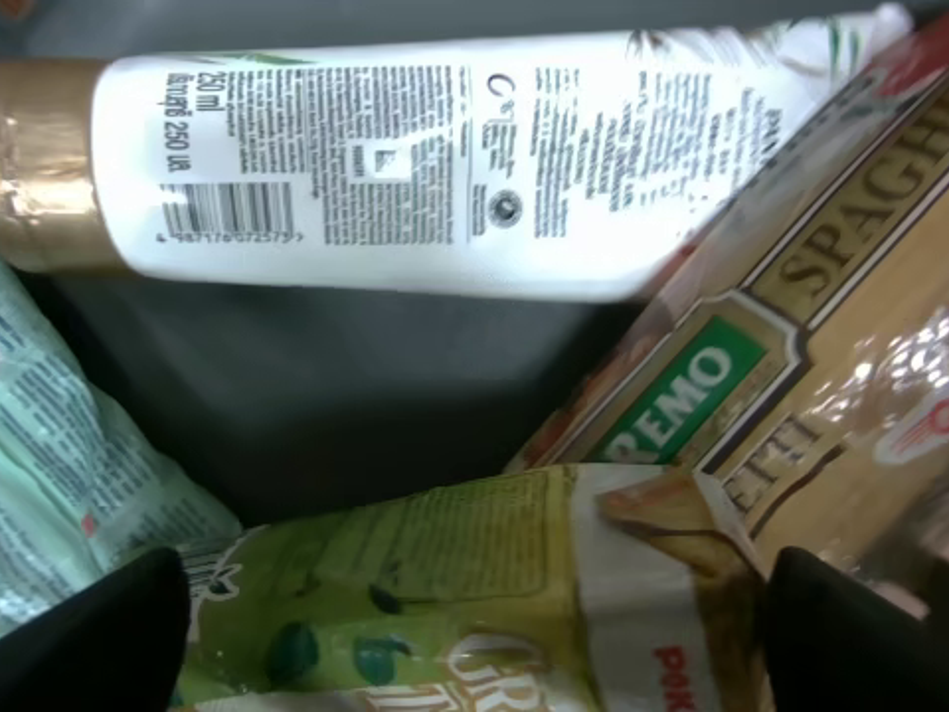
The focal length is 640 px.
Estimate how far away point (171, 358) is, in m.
0.177
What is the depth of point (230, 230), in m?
0.135
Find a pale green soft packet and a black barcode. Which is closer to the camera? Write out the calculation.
Pale green soft packet: pixel (6, 487), depth ~ 15.3 cm
Black barcode: pixel (212, 206), depth ~ 13.2 cm
Comparison: 13.2 < 15.3
Closer to the camera: black barcode
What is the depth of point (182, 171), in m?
0.129
